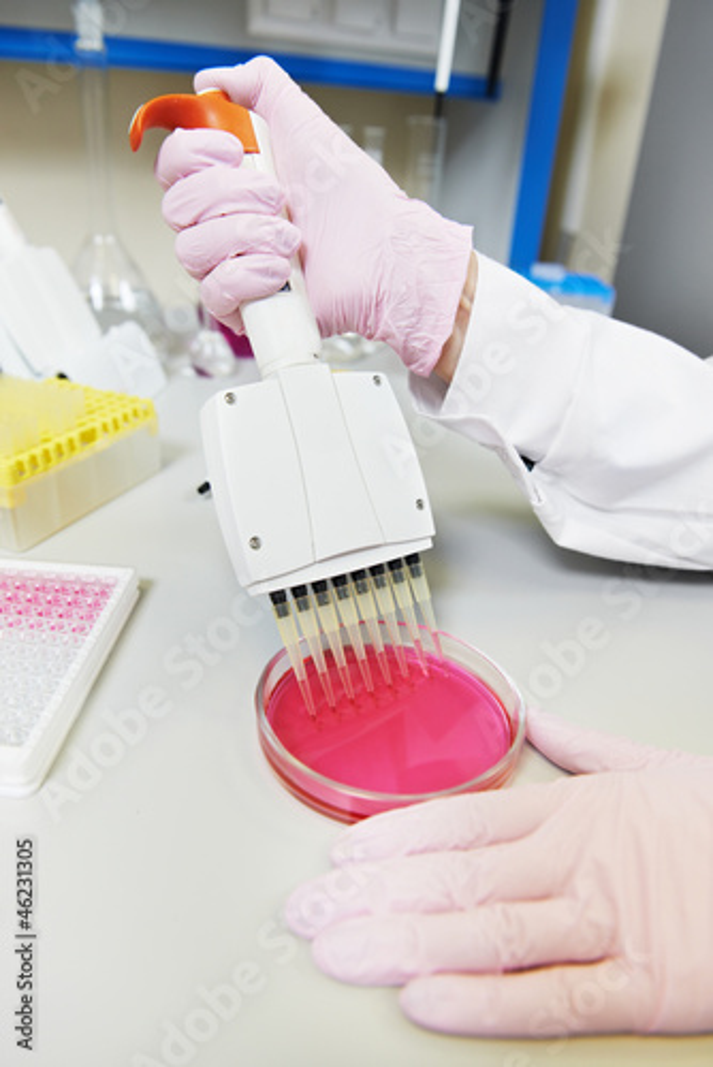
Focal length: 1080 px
Operator: Does the multichannel pipette @ 314,474 or the pink latex glove @ 329,223 sit farther from the camera?
Robot: pink latex glove
Operator: Does point 263,212 or point 449,551 sit farther from the camera?
Robot: point 449,551
Operator: Does point 62,831 or the row of pipette tips sit farther from the camera?
Robot: row of pipette tips
Operator: Measure the multichannel pipette @ 314,474 to the row of pipette tips @ 353,615, straight line. (Unit: centimeters) Just the number.
Robot: 5
Operator: If I drew a straight line from the pink latex glove @ 329,223 to the petri dish @ 391,728, how long would it be? (Unit: centimeters) Just the number.
Robot: 23
Operator: Along the viewing direction, how far away is the petri dish? (Unit: centimeters) Just the number.
Robot: 39
Operator: Estimate depth: point 291,553. (Unit: centimeters) Just the number.
Robot: 38
Operator: Find the real distance, not the image one, between point 291,553 and point 263,212. (Unit: centimeters) Just the number.
Robot: 15
